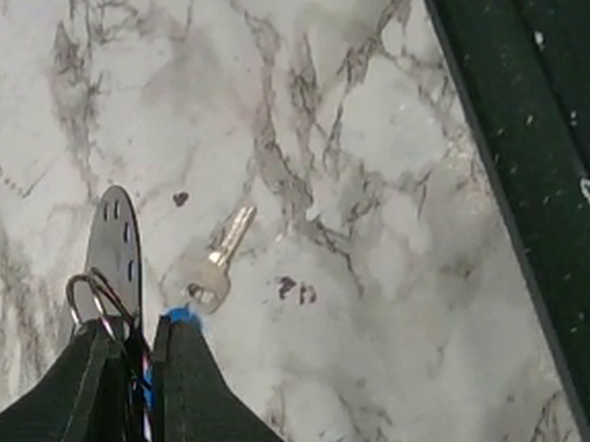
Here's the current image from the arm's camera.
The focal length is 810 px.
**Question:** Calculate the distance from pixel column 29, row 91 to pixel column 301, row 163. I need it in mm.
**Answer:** About 215 mm

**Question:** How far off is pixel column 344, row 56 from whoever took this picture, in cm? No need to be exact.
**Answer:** About 36 cm

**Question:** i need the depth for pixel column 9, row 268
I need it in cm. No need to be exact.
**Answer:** About 45 cm

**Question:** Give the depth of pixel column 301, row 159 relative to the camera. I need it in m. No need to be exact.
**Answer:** About 0.36 m

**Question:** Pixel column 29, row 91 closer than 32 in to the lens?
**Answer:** Yes

